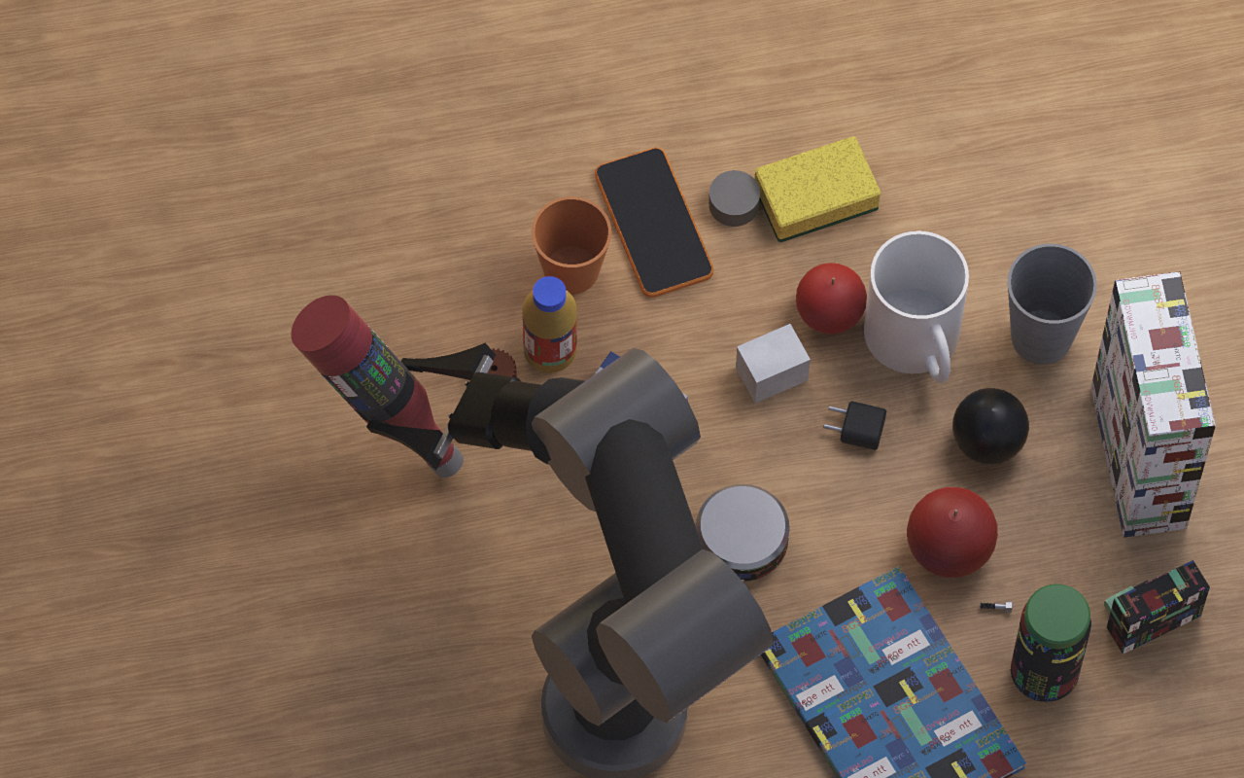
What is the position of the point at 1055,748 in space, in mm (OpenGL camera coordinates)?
(389, -322, -4360)

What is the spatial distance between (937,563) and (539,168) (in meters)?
0.56

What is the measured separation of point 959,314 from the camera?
4.46 metres

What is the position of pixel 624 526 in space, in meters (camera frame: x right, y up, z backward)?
(0.002, -0.115, -4.080)

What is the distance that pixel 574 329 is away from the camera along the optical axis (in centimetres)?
447.0

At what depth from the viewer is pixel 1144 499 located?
437.7 centimetres

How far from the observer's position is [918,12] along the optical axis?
4687mm

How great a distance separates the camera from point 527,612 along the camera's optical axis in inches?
173.72

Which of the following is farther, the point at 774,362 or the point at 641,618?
the point at 774,362

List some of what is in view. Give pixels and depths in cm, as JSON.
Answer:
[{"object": "phone", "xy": [653, 222], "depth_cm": 457.7}, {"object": "box", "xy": [1157, 607], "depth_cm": 434.7}]

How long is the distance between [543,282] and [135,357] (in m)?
0.40

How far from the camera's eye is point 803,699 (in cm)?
436.5

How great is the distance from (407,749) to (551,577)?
0.692 feet

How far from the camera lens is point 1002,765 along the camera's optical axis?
4.34 metres

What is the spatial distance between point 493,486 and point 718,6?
551mm

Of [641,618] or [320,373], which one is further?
[320,373]

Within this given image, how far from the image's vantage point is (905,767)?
4337 mm
